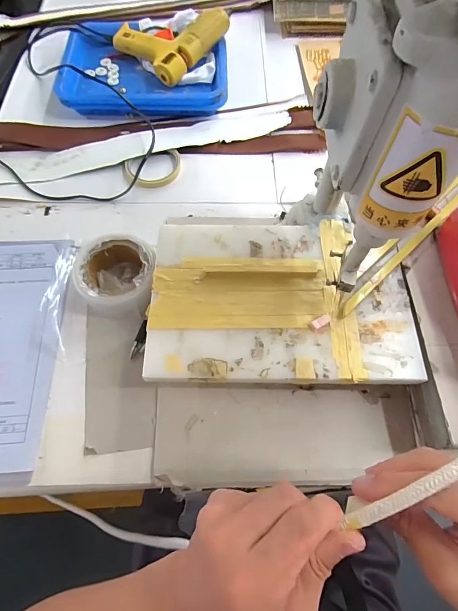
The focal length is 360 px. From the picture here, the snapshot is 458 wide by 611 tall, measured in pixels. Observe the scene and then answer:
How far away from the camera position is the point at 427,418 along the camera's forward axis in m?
0.391

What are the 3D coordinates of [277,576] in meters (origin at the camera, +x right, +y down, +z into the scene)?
(0.025, 0.137, 0.180)

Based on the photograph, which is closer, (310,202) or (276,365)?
(276,365)

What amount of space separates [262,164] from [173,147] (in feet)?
0.475

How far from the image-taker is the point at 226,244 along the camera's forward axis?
1.460ft

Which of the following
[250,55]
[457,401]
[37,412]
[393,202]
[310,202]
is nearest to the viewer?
[393,202]

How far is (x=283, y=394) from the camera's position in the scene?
427 mm

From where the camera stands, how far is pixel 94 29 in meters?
0.660

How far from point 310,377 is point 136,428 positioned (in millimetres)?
204

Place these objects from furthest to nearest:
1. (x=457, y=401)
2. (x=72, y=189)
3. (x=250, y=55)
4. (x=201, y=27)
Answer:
(x=250, y=55) > (x=201, y=27) > (x=72, y=189) > (x=457, y=401)

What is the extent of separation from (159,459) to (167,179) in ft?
1.325

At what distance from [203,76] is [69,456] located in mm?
623

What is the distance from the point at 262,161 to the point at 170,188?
15.7 cm

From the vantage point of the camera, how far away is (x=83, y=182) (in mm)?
553

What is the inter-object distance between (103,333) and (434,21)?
416 mm

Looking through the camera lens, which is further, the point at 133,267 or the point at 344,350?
the point at 133,267

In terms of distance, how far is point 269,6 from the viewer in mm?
729

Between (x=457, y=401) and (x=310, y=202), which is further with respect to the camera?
(x=310, y=202)

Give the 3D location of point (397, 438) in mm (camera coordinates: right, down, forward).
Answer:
(192, 152, 407)

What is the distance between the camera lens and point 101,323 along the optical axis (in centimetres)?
45.5

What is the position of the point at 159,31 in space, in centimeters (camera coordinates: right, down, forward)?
(-12.2, -48.4, 63.4)

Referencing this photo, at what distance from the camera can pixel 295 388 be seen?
0.431 m

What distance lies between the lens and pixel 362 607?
0.419 metres
